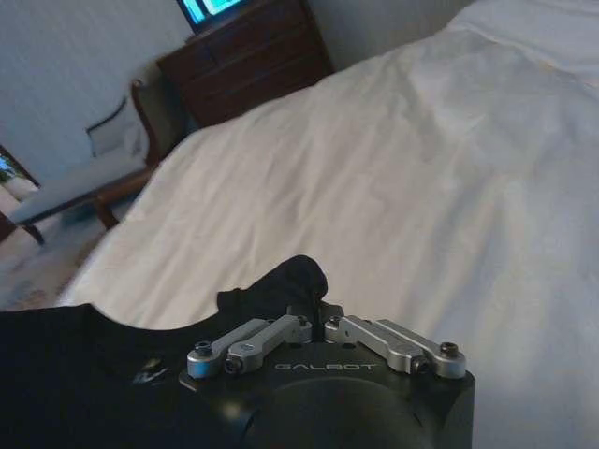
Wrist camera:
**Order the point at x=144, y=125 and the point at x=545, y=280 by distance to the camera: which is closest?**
Pretty sure it's the point at x=545, y=280.

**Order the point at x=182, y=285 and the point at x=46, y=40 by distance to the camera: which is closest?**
Pretty sure it's the point at x=182, y=285.

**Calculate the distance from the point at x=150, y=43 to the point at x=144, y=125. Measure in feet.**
Straight line: 2.8ft.

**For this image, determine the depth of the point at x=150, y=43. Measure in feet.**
Maybe 9.9ft.

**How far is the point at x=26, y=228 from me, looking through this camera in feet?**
The depth is 11.1ft.

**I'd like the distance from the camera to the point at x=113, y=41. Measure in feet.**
9.9ft.

